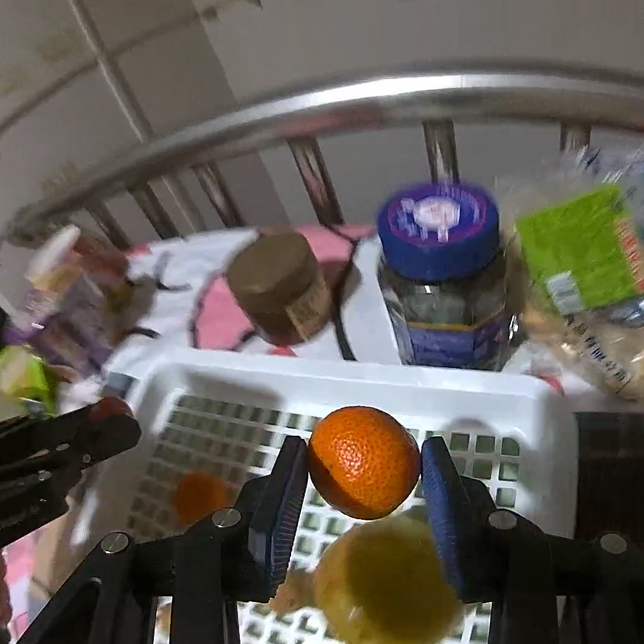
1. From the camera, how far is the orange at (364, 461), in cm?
The depth is 10.9 cm.
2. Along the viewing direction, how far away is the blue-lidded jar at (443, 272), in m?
The camera is 0.174 m from the blue-lidded jar at (443, 272).
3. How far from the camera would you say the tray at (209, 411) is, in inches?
That's 10.8 in.
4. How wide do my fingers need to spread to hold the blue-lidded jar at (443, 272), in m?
Something like 0.067 m.
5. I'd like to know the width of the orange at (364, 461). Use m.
I'd put it at 0.036 m.
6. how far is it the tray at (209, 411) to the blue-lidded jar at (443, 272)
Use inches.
The distance is about 8.0 in.
